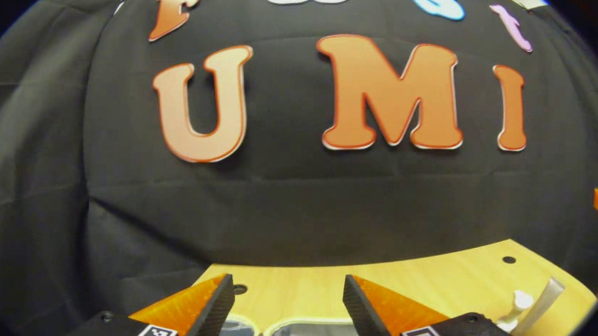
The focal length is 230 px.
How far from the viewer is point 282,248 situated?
0.638m

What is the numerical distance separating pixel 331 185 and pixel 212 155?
33.1 cm

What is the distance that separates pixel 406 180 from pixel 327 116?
285mm

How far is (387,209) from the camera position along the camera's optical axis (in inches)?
23.23

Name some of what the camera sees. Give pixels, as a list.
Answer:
- white skin care tube (544, 299)
- wooden table (441, 279)
- small suitcase (307, 322)

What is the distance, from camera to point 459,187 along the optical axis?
1.881ft

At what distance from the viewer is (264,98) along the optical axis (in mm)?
549

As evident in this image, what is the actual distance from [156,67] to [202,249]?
2.271 feet

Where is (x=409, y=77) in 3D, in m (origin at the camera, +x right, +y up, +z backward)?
(0.294, 0.277, -0.516)

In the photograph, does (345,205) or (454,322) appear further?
(345,205)

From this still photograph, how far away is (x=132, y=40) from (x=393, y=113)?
0.945 metres

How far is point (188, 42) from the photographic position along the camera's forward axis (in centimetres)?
54.8

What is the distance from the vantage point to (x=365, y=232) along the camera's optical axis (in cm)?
60.4

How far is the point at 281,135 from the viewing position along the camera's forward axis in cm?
56.5

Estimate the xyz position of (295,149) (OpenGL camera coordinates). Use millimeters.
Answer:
(-10, 53, -568)

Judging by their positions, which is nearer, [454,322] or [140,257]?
[454,322]

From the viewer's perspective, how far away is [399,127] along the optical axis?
542mm
